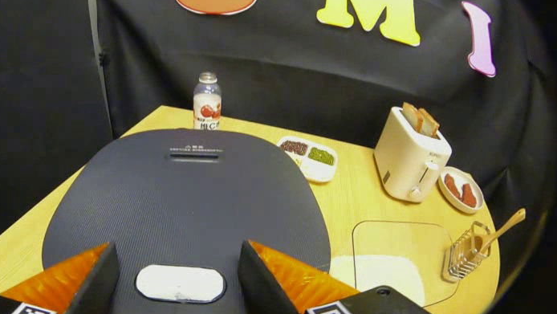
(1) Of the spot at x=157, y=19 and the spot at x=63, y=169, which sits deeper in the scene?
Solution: The spot at x=63, y=169.
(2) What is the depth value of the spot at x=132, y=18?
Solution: Roughly 59.4 cm.
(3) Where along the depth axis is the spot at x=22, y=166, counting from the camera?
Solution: Roughly 54.1 cm.
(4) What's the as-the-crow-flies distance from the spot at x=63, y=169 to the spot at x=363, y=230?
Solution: Roughly 102.4 cm.
